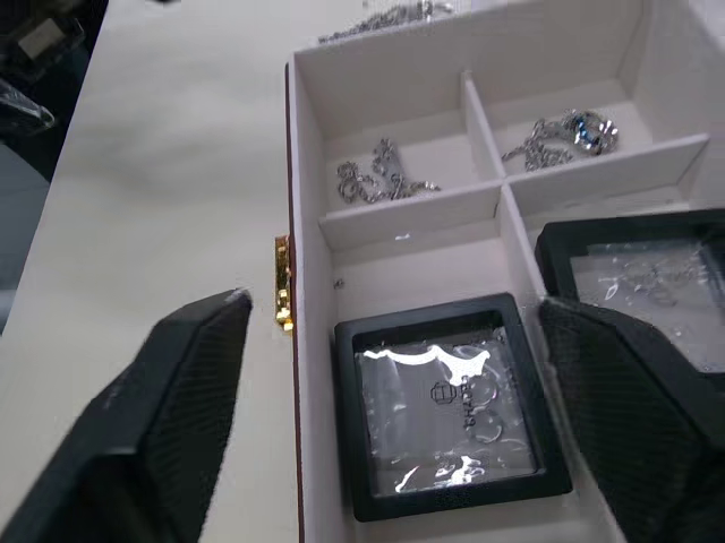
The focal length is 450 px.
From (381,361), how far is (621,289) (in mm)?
97

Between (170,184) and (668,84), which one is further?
(170,184)

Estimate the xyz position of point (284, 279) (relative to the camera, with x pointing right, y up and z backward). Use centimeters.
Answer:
(-2.7, -0.3, -15.5)

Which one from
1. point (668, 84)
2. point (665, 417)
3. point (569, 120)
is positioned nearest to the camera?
point (665, 417)

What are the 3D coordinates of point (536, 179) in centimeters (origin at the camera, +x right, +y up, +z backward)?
(7.1, 3.8, -18.0)

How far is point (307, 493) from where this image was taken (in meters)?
0.118

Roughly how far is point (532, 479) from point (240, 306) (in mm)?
111

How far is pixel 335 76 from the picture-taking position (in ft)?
0.682

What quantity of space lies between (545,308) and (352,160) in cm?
15.5

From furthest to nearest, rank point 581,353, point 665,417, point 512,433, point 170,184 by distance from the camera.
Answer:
point 170,184 > point 512,433 > point 581,353 > point 665,417

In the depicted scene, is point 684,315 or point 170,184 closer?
point 684,315

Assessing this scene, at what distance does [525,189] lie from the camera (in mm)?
184

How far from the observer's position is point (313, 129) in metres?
0.214

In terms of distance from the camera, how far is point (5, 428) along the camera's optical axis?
203mm

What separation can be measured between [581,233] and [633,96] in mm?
85

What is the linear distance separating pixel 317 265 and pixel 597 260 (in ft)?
0.363

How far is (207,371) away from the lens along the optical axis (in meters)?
0.074

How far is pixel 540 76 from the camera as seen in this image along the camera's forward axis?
214mm

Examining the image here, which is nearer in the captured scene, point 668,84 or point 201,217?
point 668,84

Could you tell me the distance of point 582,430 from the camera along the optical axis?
3.34 inches

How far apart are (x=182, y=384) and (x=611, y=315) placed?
0.075m

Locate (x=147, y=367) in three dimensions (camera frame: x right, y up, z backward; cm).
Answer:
(-3.2, -1.4, -6.5)

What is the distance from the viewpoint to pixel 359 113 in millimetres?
223
